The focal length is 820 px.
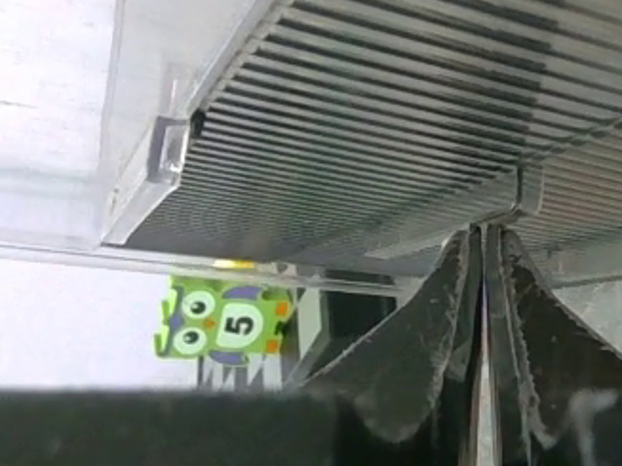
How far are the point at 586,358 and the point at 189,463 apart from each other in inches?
2.34

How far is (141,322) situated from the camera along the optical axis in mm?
966

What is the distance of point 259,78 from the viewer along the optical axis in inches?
4.21

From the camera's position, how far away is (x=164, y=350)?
498mm

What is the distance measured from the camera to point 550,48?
0.09 metres

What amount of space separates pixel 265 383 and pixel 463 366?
0.46 m

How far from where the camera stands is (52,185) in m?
0.98

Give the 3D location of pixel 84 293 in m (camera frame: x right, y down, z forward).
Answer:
(-0.232, 0.061, 0.958)

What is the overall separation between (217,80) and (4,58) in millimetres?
692

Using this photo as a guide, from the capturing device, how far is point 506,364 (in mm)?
85

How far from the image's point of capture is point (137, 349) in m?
0.96

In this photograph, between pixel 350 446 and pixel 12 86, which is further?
pixel 12 86

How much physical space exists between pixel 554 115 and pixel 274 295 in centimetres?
39.7

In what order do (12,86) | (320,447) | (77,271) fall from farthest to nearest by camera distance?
(77,271)
(12,86)
(320,447)

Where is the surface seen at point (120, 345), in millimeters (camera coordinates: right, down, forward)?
(-193, 116, 952)

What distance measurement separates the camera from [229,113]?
0.397 feet

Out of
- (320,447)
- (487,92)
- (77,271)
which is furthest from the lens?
(77,271)

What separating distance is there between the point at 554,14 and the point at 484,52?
0.040ft

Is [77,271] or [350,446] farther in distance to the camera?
[77,271]

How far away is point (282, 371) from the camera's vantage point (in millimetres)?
507

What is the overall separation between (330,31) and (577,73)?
3.0 centimetres

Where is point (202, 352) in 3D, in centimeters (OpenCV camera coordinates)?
(-5.8, 6.7, 50.2)
